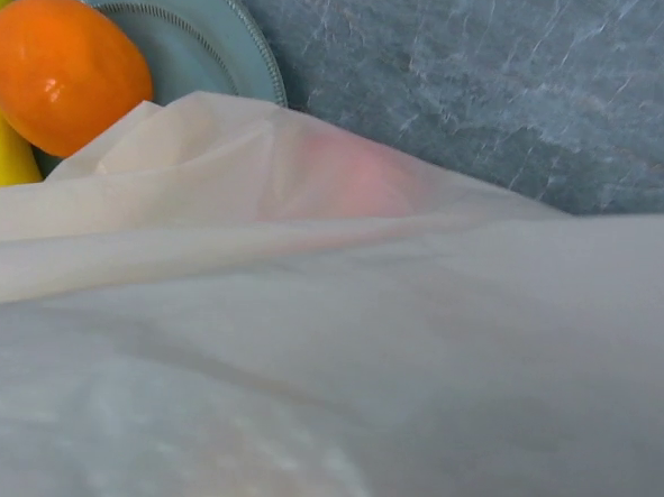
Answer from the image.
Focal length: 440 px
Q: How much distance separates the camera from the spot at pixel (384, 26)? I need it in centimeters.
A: Approx. 23.5 centimeters
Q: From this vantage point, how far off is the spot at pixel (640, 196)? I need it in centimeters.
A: Approx. 21.0 centimeters
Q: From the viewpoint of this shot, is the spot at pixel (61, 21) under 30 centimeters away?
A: Yes
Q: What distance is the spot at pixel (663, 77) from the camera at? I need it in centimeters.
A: Approx. 20.5 centimeters
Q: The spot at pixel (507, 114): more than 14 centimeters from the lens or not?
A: Yes
